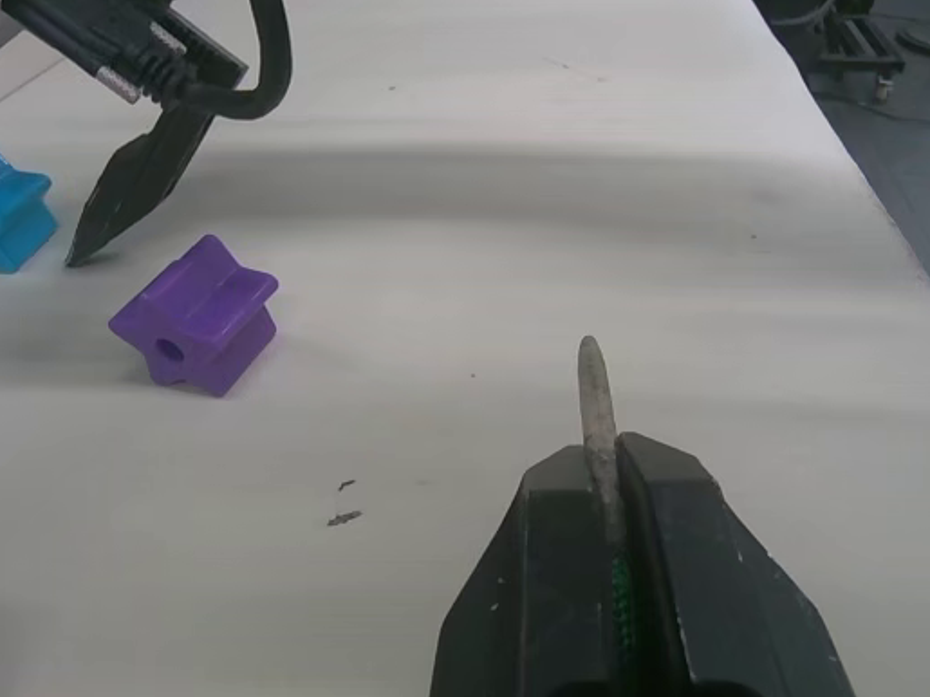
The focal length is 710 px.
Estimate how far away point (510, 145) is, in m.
0.299
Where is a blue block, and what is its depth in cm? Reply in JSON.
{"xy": [8, 221], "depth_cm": 22.6}
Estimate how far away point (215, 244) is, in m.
0.188
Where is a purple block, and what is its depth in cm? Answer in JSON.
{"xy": [201, 324], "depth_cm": 18.1}
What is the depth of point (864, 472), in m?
0.167
